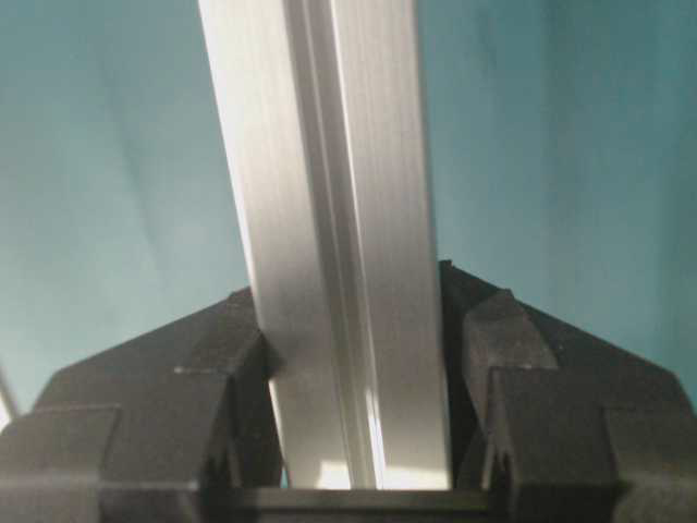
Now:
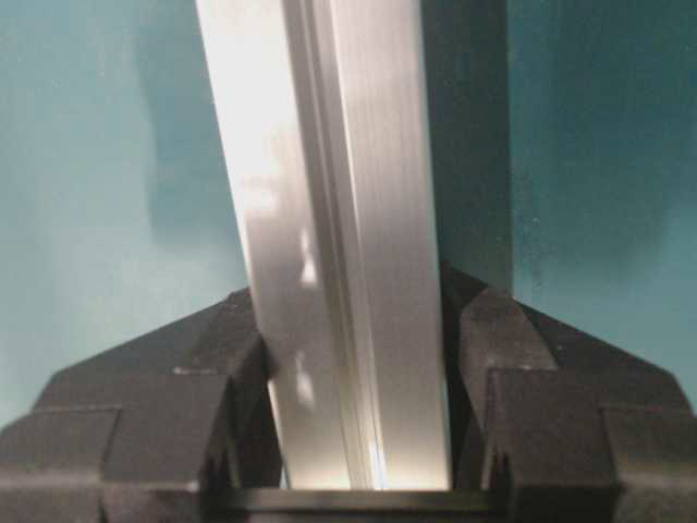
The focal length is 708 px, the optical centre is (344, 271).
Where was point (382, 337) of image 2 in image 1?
moved
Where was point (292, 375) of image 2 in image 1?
moved
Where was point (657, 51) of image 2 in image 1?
out of view
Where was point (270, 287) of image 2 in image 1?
moved
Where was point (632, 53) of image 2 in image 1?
out of view
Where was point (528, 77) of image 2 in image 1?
out of view
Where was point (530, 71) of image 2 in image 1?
out of view
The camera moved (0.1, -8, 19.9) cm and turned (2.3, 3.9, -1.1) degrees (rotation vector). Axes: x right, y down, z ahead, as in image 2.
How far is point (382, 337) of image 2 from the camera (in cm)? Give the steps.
Same point in image 1: it moved, so can't triangulate
Depth by eye ≈ 11.4 cm
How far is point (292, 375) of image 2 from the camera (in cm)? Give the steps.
Same point in image 1: it moved, so can't triangulate
Depth by eye ≈ 11.6 cm
